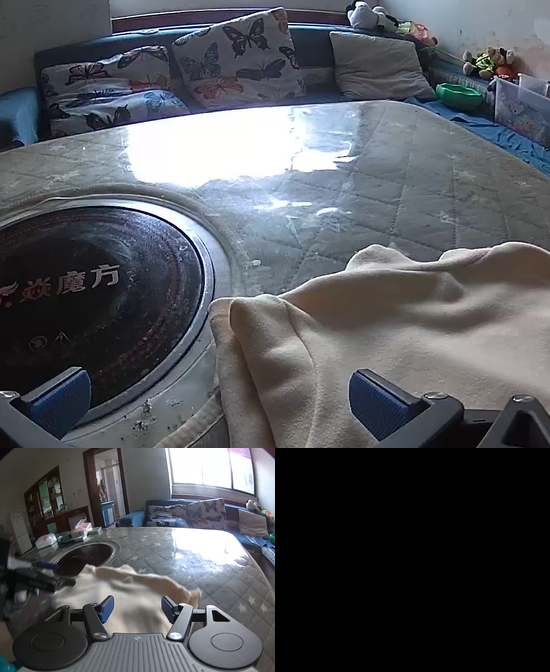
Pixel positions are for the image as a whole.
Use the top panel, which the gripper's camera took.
farther from camera (the spot at pixel (444, 203) vs the cream garment near (424, 326)):
spot at pixel (444, 203)
camera depth of the round black induction cooktop near (55, 294) (cm):
23.3
depth reading for the quilted round table near (381, 164) (cm):
43.1
the spot at pixel (423, 99) camera depth (cm):
206.1
depth diff the spot at pixel (173, 104) - the spot at pixel (401, 403) (cm):
153.3
